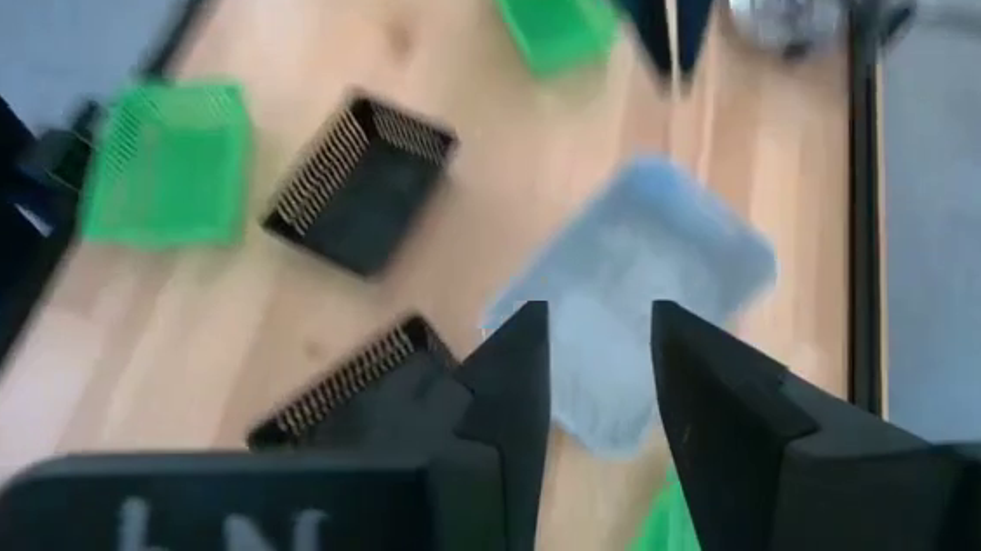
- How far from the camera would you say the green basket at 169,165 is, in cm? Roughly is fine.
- Roughly 54cm
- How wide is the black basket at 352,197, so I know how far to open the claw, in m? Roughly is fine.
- Roughly 0.11m
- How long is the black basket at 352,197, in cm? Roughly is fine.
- Roughly 15cm
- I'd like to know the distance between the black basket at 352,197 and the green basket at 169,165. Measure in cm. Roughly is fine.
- Roughly 18cm
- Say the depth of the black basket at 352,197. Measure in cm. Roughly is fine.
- Roughly 54cm
